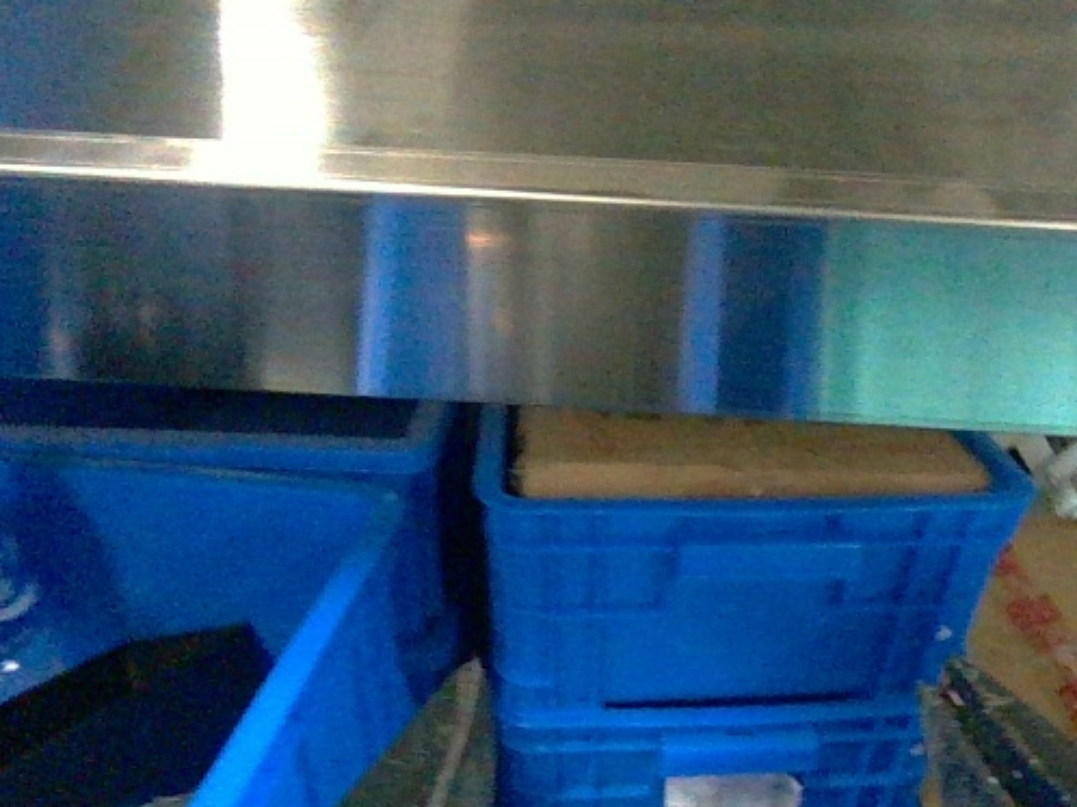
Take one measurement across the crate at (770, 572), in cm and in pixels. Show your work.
True span ≈ 30.5 cm
Opposite edges: (489, 557), (985, 584)
Apparent span = √((985 − 489)² + (584 − 557)²) = 497 px
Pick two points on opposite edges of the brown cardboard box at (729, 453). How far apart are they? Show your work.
True span ≈ 28.2 cm
Opposite edges: (520, 453), (967, 453)
Apparent span = 967 − 520 = 447 px
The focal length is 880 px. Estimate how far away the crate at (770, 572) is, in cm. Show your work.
Depth = focal length × true span ÷ apparent span = 880 × 30.5 ÷ 497 = 54.0 cm
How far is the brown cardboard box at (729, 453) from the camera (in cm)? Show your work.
Depth = focal length × true span ÷ apparent span = 880 × 28.2 ÷ 447 = 55.5 cm
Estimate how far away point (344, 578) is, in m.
0.42
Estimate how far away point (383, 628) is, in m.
0.47
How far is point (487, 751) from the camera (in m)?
0.11
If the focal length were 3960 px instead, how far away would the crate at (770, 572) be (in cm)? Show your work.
Depth = focal length × true span ÷ apparent span = 3960 × 30.5 ÷ 497 = 243.0 cm
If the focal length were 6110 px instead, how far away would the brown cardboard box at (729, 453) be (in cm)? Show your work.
Depth = focal length × true span ÷ apparent span = 6110 × 28.2 ÷ 447 = 385.5 cm
